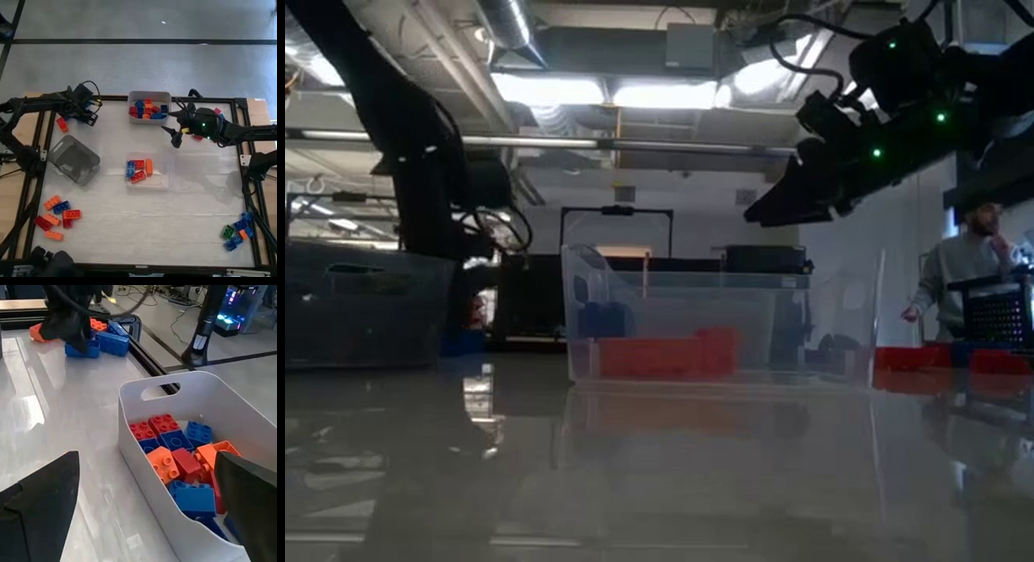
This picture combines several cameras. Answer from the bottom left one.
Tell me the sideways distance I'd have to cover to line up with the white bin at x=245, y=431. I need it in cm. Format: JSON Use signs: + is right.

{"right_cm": 13.3}

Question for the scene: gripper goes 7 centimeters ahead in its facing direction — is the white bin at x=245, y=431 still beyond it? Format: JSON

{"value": true}

